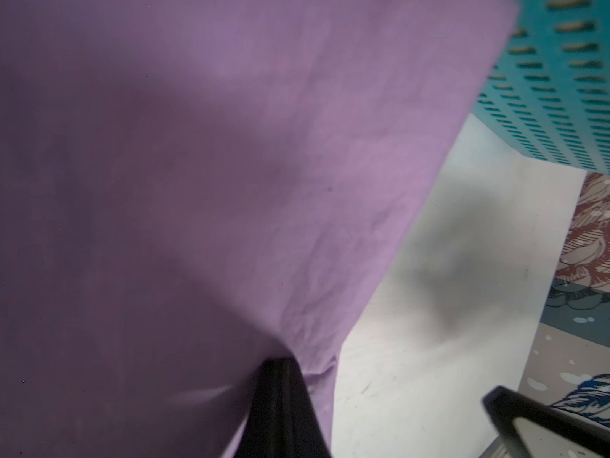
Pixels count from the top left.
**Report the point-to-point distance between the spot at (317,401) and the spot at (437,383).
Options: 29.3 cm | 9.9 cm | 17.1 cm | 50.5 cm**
17.1 cm

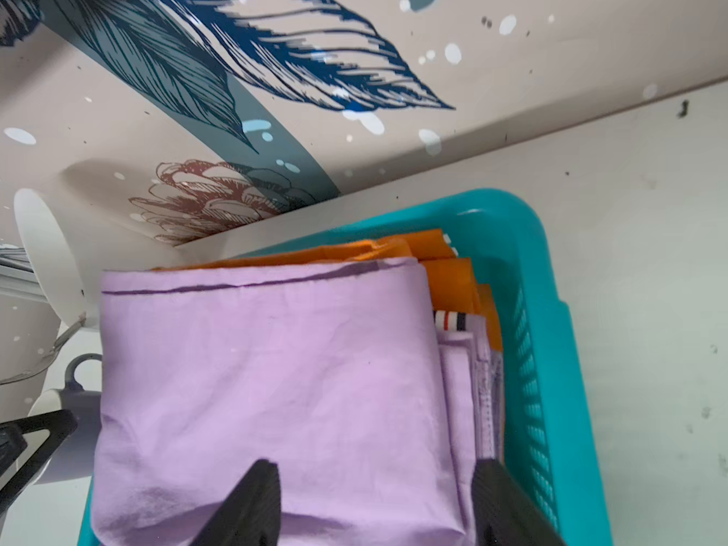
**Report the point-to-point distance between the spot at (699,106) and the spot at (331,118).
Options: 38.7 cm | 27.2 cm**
27.2 cm

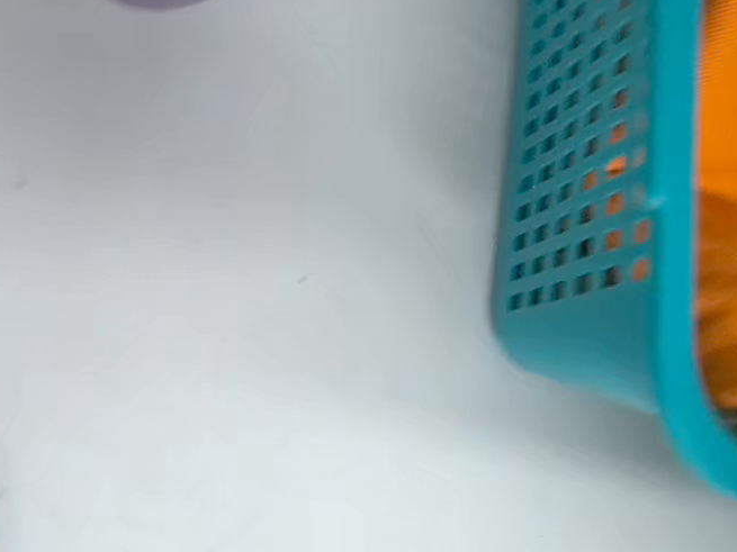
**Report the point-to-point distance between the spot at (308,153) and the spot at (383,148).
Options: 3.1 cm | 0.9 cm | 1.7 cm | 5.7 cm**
3.1 cm

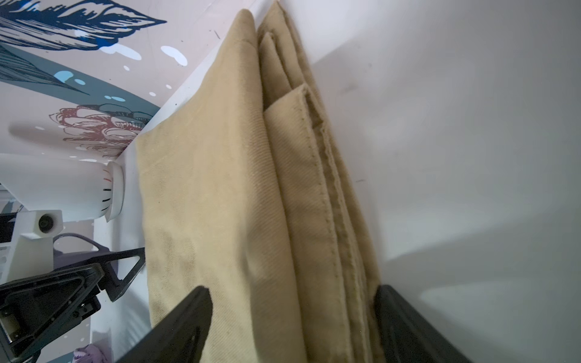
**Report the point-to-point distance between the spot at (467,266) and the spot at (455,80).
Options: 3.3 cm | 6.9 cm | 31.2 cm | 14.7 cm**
6.9 cm

